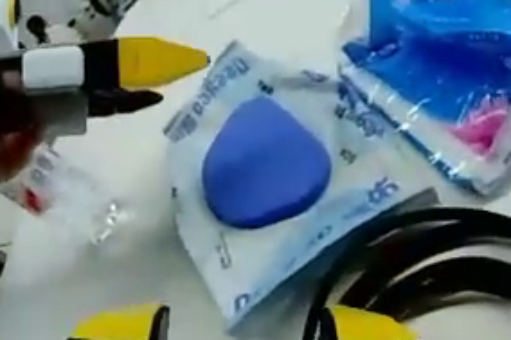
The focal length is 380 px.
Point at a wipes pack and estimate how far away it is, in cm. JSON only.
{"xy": [283, 162], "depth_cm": 20.7}
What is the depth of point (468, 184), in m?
0.134
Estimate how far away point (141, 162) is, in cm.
36.5
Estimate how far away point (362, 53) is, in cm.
21.5
